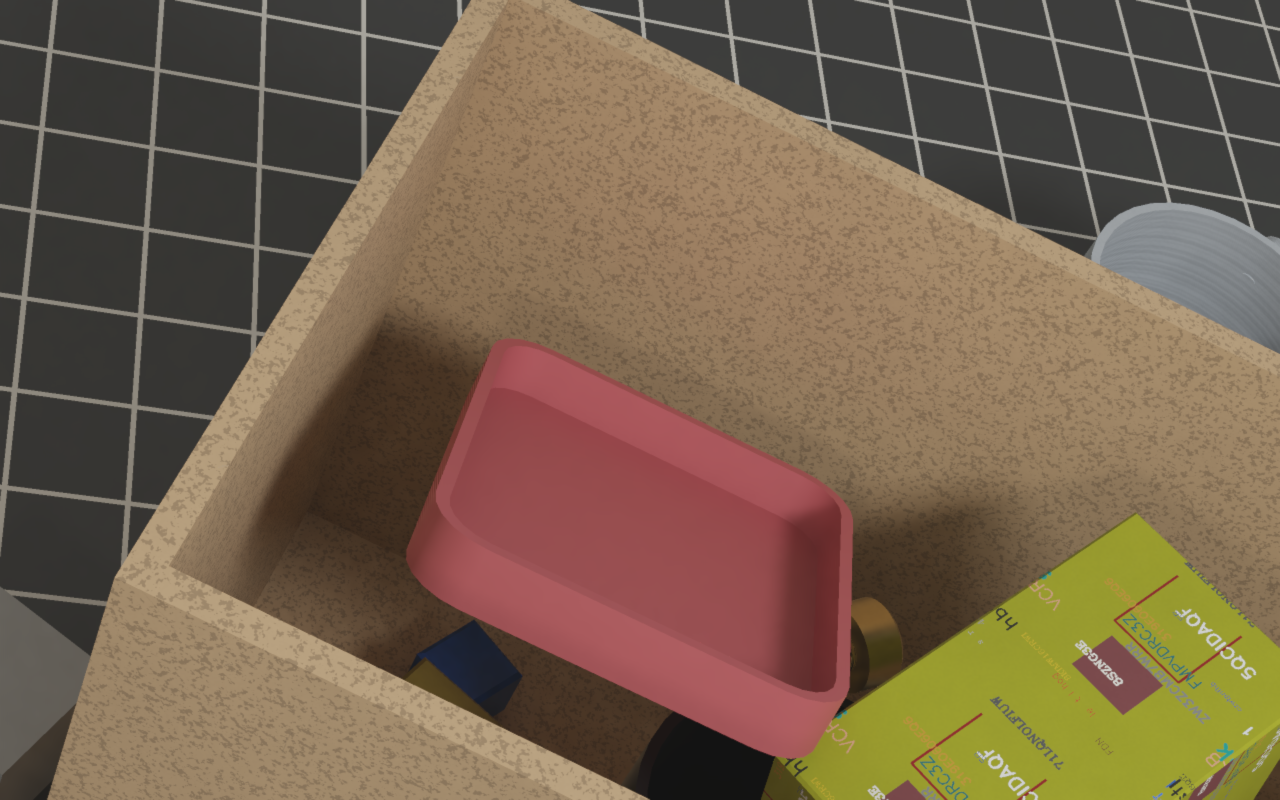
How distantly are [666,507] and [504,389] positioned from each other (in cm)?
5.1

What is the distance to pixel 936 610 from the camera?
691 mm

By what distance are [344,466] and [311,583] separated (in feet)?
0.119

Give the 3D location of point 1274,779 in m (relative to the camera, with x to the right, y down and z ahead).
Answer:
(0.176, 0.105, 0.695)

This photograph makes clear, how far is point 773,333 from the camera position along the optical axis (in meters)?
0.637

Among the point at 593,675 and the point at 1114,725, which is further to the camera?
the point at 593,675

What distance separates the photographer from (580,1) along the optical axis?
36.59 inches

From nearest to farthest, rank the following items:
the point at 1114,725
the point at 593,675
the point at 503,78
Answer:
the point at 1114,725 < the point at 503,78 < the point at 593,675

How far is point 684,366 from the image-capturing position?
656 millimetres

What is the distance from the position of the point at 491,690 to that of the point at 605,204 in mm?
157

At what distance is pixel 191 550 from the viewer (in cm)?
48.9

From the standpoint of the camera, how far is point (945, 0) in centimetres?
100.0

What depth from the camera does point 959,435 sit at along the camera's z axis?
641mm

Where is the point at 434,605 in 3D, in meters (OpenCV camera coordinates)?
(-0.061, 0.061, 0.743)

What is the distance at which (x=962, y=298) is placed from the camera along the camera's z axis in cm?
60.9

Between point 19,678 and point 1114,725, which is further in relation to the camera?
point 19,678

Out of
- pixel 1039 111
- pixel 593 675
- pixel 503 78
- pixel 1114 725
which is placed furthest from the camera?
pixel 1039 111

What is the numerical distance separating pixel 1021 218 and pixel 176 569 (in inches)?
20.54

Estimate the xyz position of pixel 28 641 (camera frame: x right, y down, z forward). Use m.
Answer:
(-0.158, 0.062, 0.649)

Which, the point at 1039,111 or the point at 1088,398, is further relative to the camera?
the point at 1039,111

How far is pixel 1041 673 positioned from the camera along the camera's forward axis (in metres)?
0.560

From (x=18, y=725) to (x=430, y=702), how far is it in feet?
0.682

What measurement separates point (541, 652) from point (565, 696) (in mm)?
16
